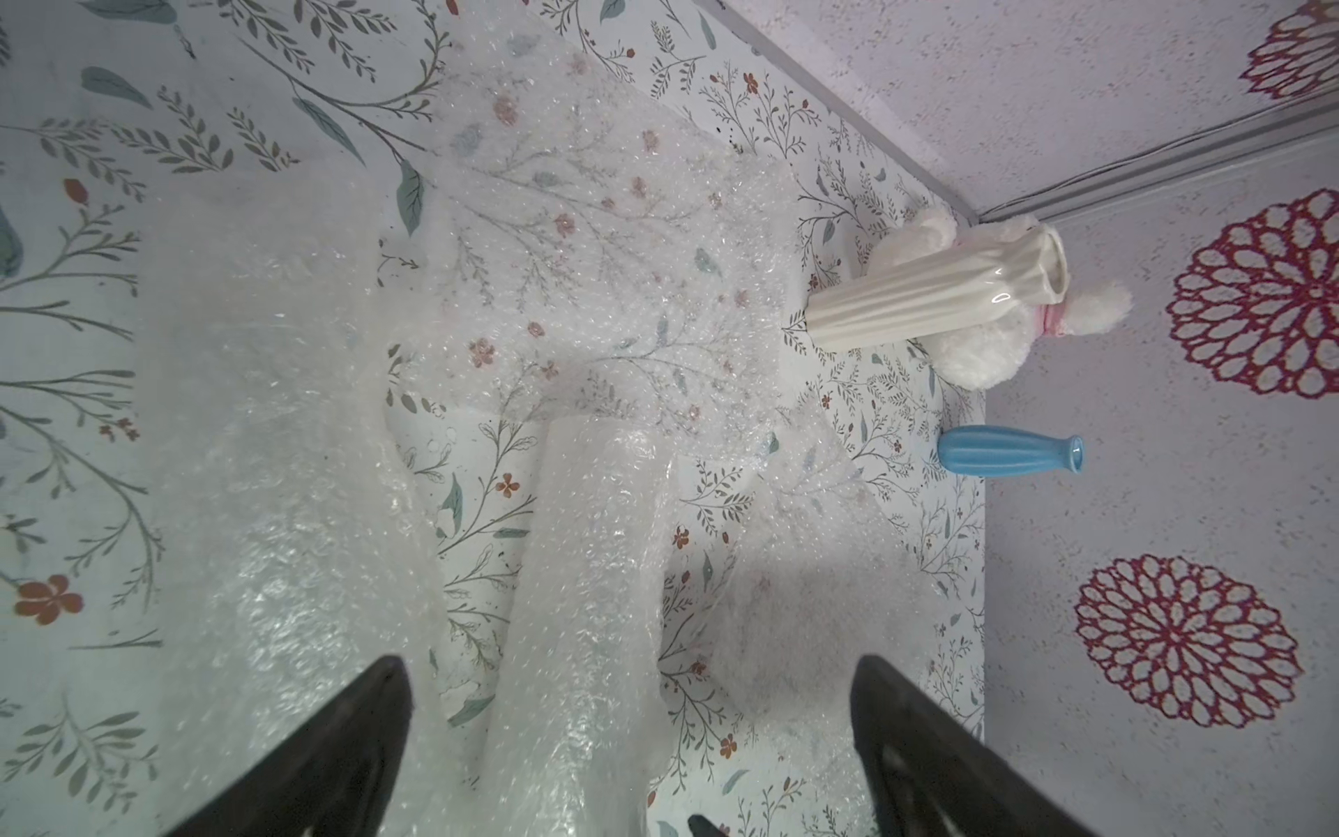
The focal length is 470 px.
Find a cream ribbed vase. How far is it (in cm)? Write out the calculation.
Location: (964, 286)
Edges: (927, 256), (944, 331)
Span in pixels = sqrt((944 - 927)**2 + (331 - 256)**2) = 77 px
Real span ~ 5.7 cm
Distance = focal length * real span / span in pixels = 470 * 5.7 / 77 = 34.8 cm
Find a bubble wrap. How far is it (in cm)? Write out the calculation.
Location: (579, 734)
Edges: (511, 620), (658, 645)
Span in pixels = sqrt((658 - 511)**2 + (645 - 620)**2) = 149 px
Real span ~ 8.1 cm
Distance = focal length * real span / span in pixels = 470 * 8.1 / 149 = 25.6 cm
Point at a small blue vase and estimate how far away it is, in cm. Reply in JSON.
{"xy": [978, 448], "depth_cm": 55.2}
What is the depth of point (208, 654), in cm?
15.0
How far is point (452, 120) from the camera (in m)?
0.280
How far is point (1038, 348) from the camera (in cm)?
68.4
